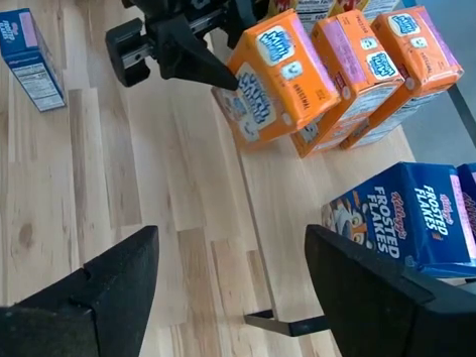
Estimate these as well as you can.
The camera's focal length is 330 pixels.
> Please report the distance between the lens and the orange cereal box at pixel (405, 31).
[A] 25.9 cm
[B] 17.7 cm
[A] 25.9 cm
> Please report the distance between the lens and the blue cereal box at pixel (398, 215).
[A] 31.8 cm
[B] 15.0 cm
[C] 21.9 cm
[C] 21.9 cm
> How much should the claw move across and up or down to aim at the orange cereal box at pixel (405, 31)?
[A] 15.0 cm to the right; 7.7 cm down
[B] 15.0 cm to the left; 7.7 cm down
[C] 15.0 cm to the left; 7.7 cm up
[D] 15.0 cm to the right; 7.7 cm up
[D] 15.0 cm to the right; 7.7 cm up
> In this wrist-cam shot, is the blue cereal box at pixel (398, 215) right of the fingers?
[A] Yes
[B] No
[A] Yes
